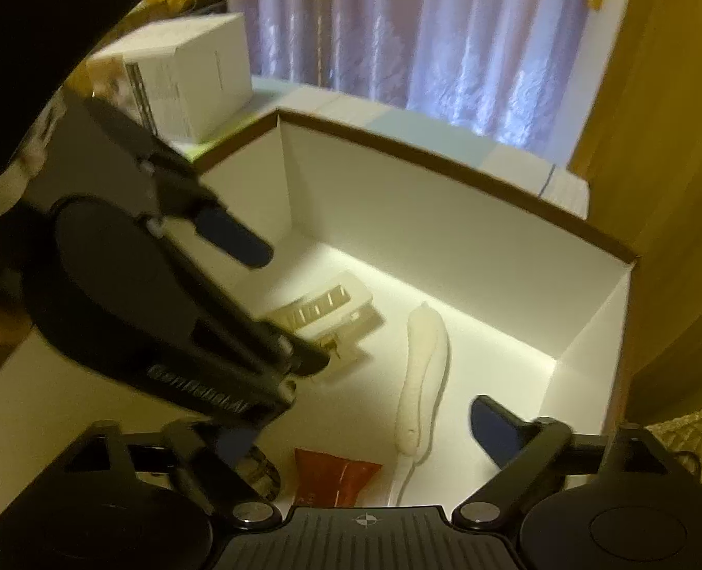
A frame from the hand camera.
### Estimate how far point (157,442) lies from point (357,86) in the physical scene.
about 1.535 meters

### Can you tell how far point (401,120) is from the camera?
about 0.461 meters

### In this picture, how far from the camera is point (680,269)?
about 0.390 meters

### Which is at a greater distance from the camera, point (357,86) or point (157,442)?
point (357,86)

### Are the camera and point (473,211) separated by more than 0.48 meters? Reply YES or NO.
NO

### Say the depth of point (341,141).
about 0.234 meters

